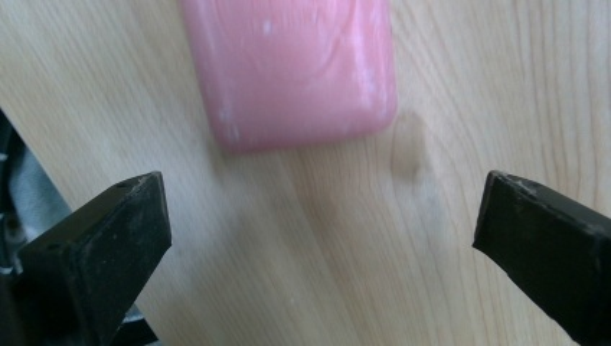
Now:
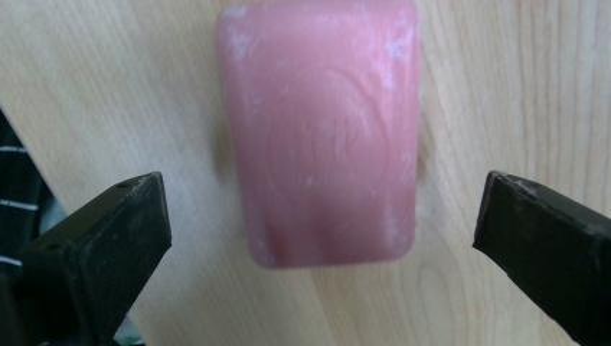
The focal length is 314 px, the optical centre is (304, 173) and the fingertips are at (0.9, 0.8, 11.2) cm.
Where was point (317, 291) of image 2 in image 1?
[304, 210]
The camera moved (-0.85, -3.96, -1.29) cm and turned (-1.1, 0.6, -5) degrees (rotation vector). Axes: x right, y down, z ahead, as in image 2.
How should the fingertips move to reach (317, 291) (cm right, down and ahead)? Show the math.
Same point in image 1: (304, 210)
Lens distortion: small
With the camera's turn undone = (304, 210) rotated by (1.1, -0.6, 5) degrees = (298, 204)
Disparity in y = 204 − 291 = -87 px
Pixels from centre = 204 − 173 = 31 px
Depth = (focal length × move down − pixels from centre × move ahead) / disparity = (314 × (-3.96) − 31 × (-1.29)) / (-87) = (-1243.44 − (-39.99)) / (-87) = -1203.45 / (-87) = 13.8 cm
Right of the camera = (x − centre x) × depth / focal length = (317 − 304) × 13.8 / 314 = 0.6 cm
Down from the camera = (y − centre y) × depth / focal length = (291 − 173) × 13.8 / 314 = 5.2 cm
From the fingertips = (right, down, depth) − fingertips = (0.6, 5.2, 13.8) − (0.9, 0.8, 11.2) = (-0.3, 4.4, 2.6) cm
If I closed now, would that point be between the fingertips? no
